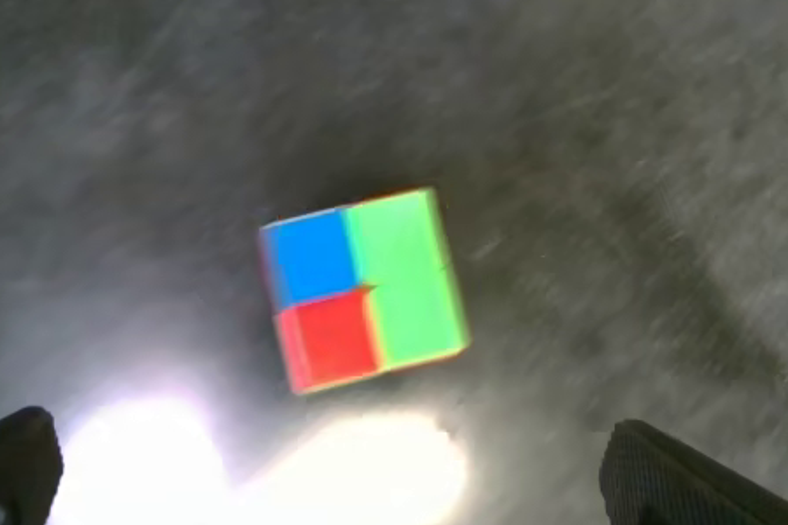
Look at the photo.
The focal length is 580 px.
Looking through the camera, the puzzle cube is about 18.2 centimeters away.
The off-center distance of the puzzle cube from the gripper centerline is 0.6 centimeters to the right.
